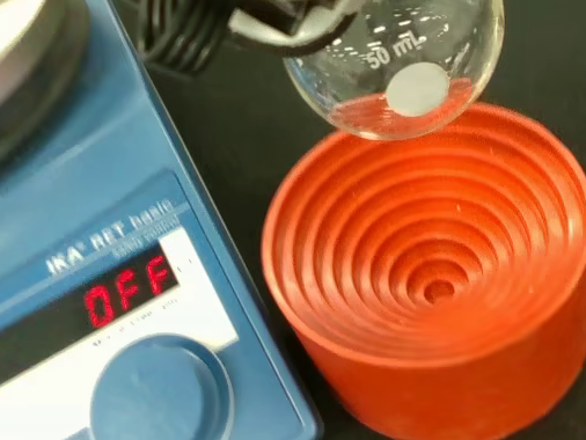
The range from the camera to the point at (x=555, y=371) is 19 cm.
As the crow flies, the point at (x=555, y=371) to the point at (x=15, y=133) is 19 cm.
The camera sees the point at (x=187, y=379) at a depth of 20 cm.
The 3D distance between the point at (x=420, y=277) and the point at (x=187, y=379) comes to 8 cm.
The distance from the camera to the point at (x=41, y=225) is 23 cm.
